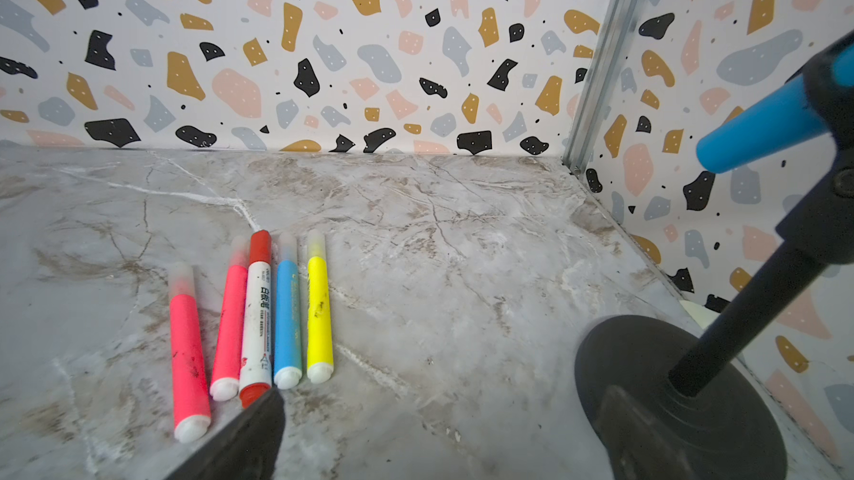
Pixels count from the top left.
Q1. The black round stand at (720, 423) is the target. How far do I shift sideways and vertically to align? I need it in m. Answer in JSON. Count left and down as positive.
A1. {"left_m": -0.160, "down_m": 0.093}

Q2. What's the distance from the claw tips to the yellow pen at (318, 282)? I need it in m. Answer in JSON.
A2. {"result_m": 0.179}

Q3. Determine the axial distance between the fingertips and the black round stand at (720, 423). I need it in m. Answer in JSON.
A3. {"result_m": 0.057}

